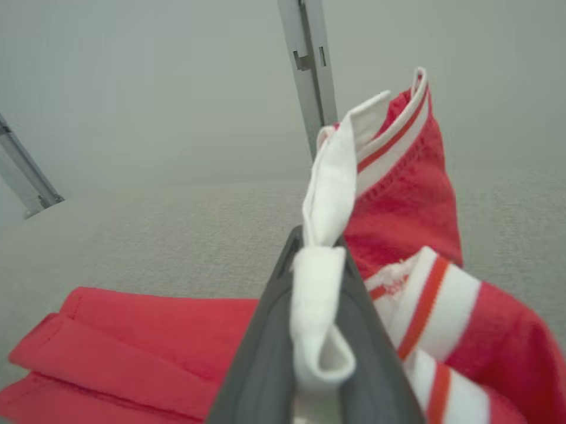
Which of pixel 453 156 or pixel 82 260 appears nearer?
pixel 82 260

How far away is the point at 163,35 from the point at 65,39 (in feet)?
0.883

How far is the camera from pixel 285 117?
653mm

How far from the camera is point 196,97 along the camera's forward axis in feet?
2.245

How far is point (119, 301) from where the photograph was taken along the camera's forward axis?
265mm

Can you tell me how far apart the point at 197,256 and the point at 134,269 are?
7.8 cm

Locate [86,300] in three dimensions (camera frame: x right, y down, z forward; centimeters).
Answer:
(-17.6, 7.9, 27.1)

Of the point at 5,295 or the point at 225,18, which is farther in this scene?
the point at 225,18

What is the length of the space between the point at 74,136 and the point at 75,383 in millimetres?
861

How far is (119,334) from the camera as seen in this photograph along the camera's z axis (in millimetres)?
235

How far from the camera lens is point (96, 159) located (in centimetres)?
89.3

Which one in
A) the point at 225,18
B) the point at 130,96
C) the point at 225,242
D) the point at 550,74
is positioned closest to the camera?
the point at 225,242

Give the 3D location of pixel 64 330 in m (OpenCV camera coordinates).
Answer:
(-0.177, 0.097, 0.244)

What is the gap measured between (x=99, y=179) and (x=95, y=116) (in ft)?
0.738

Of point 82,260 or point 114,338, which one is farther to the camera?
point 82,260

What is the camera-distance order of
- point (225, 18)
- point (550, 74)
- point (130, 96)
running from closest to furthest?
point (550, 74)
point (225, 18)
point (130, 96)

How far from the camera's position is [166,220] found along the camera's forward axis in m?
0.433

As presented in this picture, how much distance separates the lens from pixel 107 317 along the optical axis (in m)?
0.252

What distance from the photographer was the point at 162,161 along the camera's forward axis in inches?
32.46

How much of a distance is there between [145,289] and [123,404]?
0.123 m

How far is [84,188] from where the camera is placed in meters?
0.984

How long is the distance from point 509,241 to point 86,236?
548 mm

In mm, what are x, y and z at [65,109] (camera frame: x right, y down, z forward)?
(-590, -278, 814)
